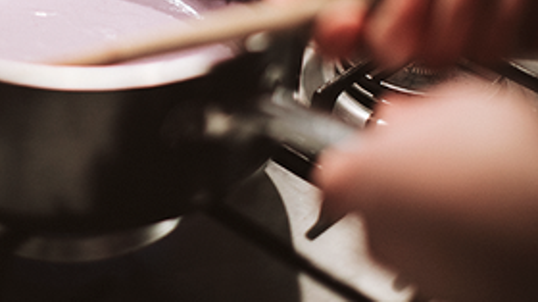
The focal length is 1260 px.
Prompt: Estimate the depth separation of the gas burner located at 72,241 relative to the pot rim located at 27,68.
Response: 10.2 centimeters

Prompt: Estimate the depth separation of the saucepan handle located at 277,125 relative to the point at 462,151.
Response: 9.8 centimeters

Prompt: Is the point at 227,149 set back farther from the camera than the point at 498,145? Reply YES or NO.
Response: YES

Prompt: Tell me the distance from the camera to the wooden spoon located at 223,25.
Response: 51.0 centimeters

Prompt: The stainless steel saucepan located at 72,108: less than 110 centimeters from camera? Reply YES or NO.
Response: YES

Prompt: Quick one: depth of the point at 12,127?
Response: 51.3 centimeters

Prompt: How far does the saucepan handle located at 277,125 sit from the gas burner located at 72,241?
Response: 12.7 centimeters

